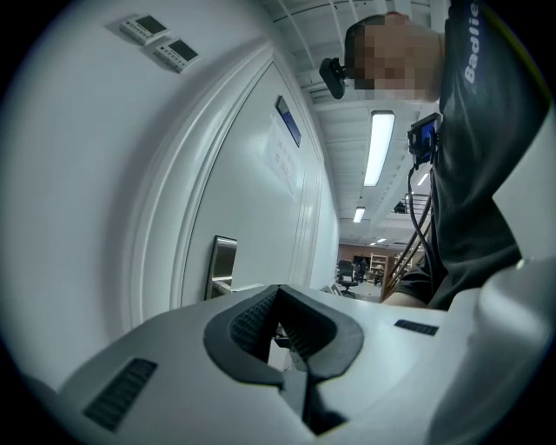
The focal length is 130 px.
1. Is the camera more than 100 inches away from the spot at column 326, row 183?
No
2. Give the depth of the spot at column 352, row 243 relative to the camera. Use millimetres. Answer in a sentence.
The distance from the camera to the spot at column 352, row 243 is 4788 millimetres.
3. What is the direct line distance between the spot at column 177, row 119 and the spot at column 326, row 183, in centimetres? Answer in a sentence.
The distance of the spot at column 177, row 119 from the spot at column 326, row 183 is about 169.8 centimetres.
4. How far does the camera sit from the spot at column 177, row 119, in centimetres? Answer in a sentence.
The camera is separated from the spot at column 177, row 119 by 16.8 centimetres.
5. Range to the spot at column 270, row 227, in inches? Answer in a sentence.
The distance between the lens and the spot at column 270, row 227 is 20.2 inches.
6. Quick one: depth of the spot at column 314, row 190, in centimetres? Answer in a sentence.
The spot at column 314, row 190 lies at roughly 105.8 centimetres from the camera.
